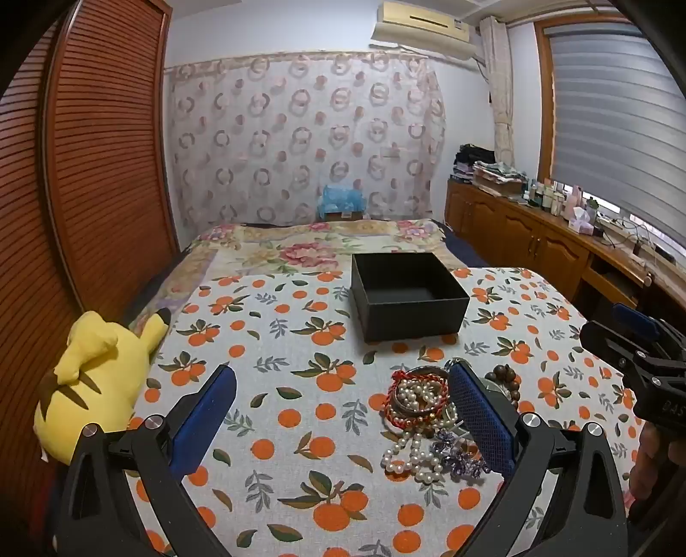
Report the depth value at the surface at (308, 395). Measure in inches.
About 9.7 inches from the camera.
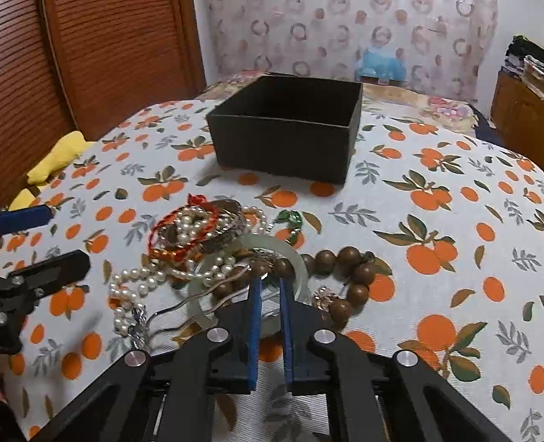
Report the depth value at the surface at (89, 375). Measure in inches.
About 4.7 inches from the camera.
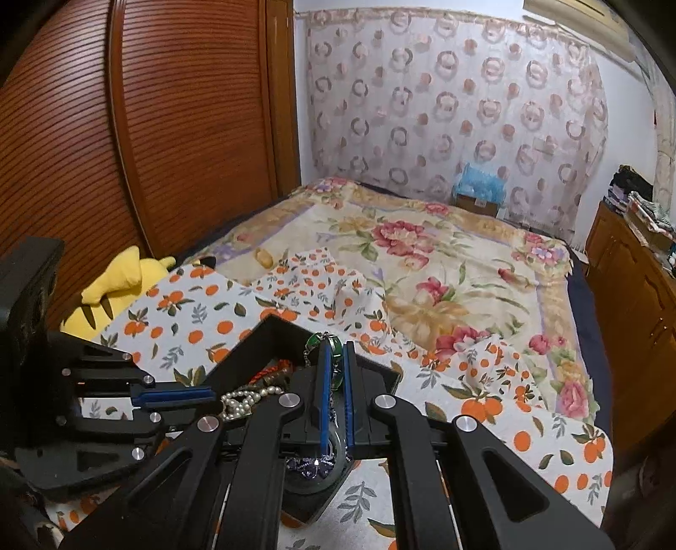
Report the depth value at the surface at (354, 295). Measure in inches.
About 24.7 inches from the camera.
